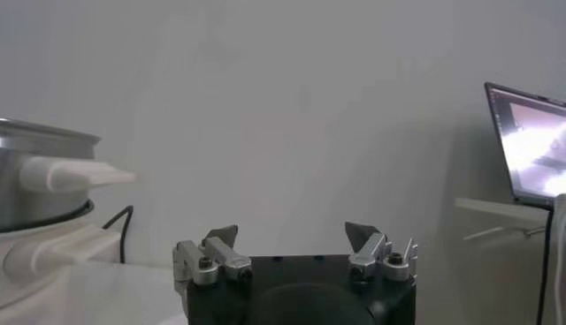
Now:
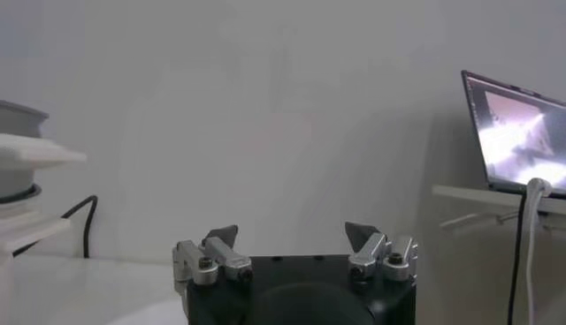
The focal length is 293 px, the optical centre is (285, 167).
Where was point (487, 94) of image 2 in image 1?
[513, 105]
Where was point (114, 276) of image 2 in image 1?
[148, 283]
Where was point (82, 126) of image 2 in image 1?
[119, 141]
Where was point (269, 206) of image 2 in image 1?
[292, 216]
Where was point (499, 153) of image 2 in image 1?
[524, 165]
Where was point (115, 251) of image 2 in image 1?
[147, 258]
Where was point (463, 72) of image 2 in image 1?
[487, 84]
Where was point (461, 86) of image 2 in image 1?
[484, 98]
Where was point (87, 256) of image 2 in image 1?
[123, 262]
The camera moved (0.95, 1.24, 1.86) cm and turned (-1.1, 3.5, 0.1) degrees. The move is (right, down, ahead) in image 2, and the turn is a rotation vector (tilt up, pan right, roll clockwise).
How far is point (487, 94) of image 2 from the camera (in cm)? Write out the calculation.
In image 1: (513, 105)
Lens distortion: small
With the camera's turn undone = (513, 105) rotated by (1.1, -3.5, -0.1) degrees = (486, 102)
Disparity in y = 102 − 94 = 8 px, too small to triangulate
Estimated depth ≈ 57.7 cm
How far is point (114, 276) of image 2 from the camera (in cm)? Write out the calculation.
In image 1: (148, 283)
Lens distortion: small
With the camera's turn undone = (148, 283) rotated by (1.1, -3.5, -0.1) degrees = (127, 280)
Disparity in x = 127 − 114 = 13 px
Pixels from centre = 127 − 285 = -158 px
Depth = (focal length × move right − pixels from centre × move ahead) / disparity = (293 × 0.95 − (-158) × 1.86) / 13 = (278.35 − (-293.88)) / 13 = 572.23 / 13 = 44.0 cm
